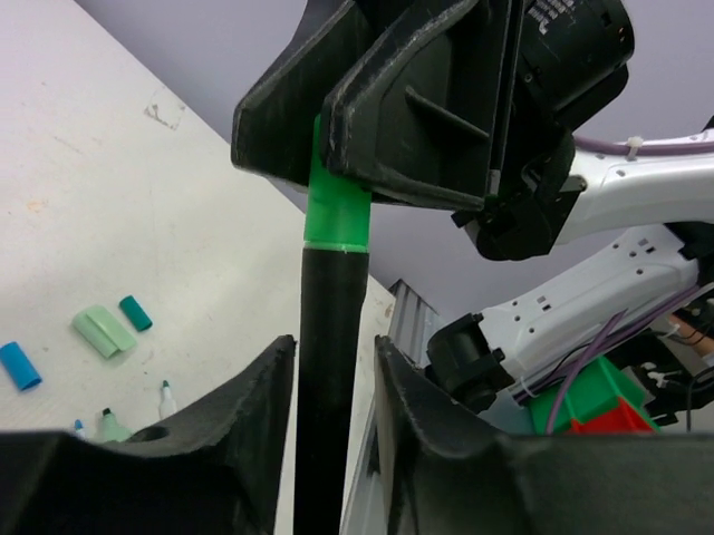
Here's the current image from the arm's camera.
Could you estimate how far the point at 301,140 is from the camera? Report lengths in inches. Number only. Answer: 4.0
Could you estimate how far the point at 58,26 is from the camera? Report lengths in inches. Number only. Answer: 22.1
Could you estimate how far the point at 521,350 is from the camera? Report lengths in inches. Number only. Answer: 16.5
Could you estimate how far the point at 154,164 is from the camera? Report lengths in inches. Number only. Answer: 20.2
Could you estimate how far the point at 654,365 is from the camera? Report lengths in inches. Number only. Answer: 50.6
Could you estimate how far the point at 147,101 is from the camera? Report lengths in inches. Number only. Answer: 23.4
